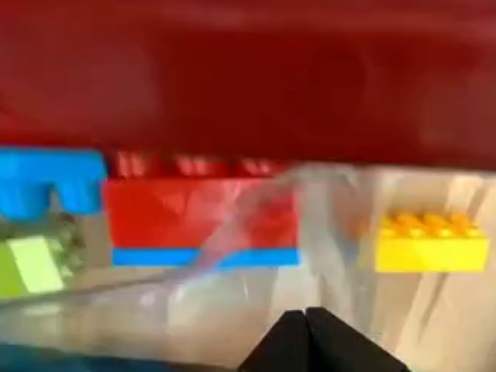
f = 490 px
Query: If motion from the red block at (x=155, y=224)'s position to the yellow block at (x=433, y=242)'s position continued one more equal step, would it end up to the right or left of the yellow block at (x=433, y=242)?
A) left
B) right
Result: B
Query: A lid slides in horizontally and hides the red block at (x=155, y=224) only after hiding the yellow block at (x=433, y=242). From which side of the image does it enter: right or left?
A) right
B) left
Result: A
